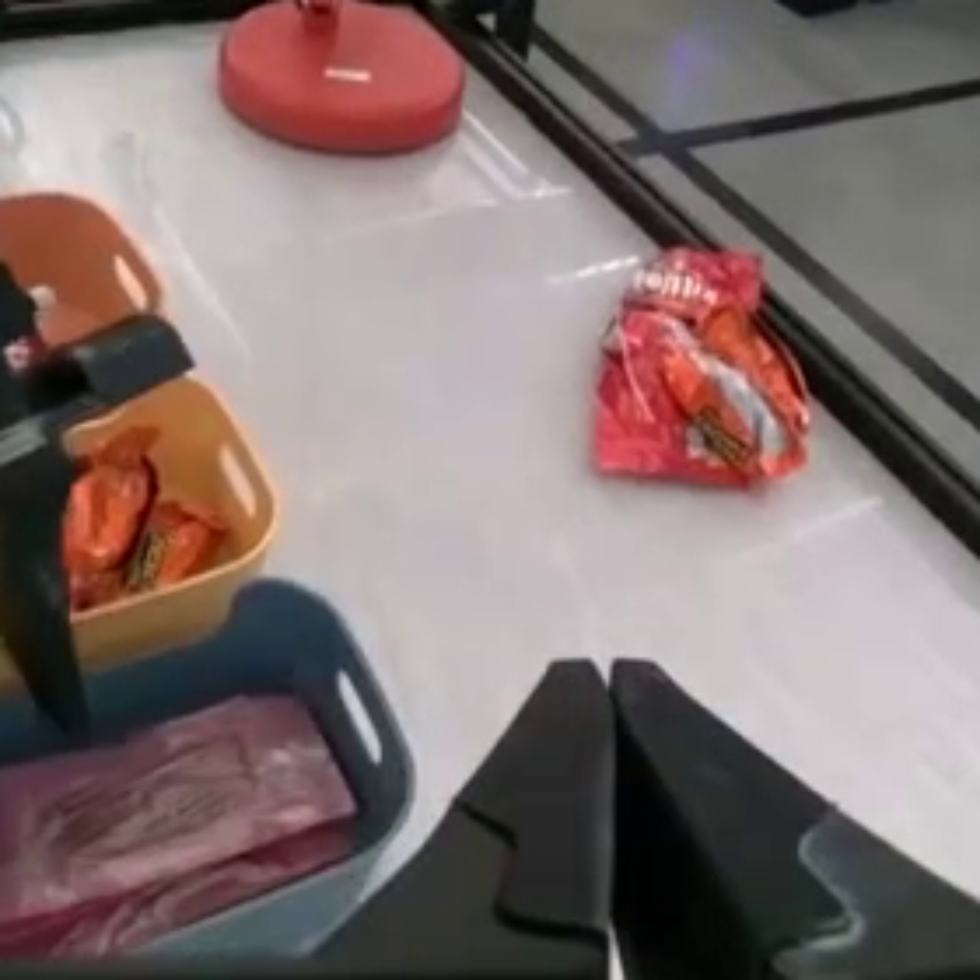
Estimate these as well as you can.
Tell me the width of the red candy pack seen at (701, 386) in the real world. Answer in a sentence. The red candy pack seen at (701, 386) is approximately 0.093 meters in width.
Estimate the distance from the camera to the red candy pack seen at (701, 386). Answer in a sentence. The red candy pack seen at (701, 386) is at a depth of 0.515 meters.
